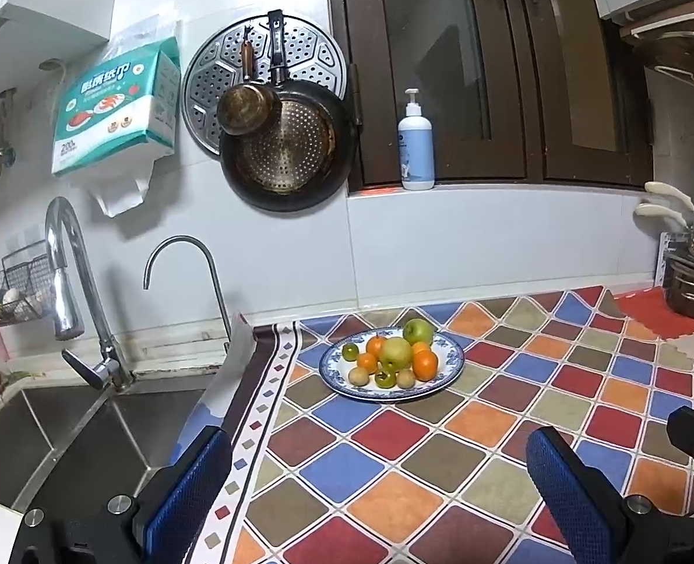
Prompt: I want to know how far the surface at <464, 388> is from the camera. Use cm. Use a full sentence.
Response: The z-distance from the camera to the surface at <464, 388> is 44.7 centimetres.

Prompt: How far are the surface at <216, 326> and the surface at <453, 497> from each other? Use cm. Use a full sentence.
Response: The straight-line distance between the surface at <216, 326> and the surface at <453, 497> is 54.1 centimetres.

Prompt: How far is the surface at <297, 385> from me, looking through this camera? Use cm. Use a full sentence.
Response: The surface at <297, 385> sits 51.1 centimetres from the camera.

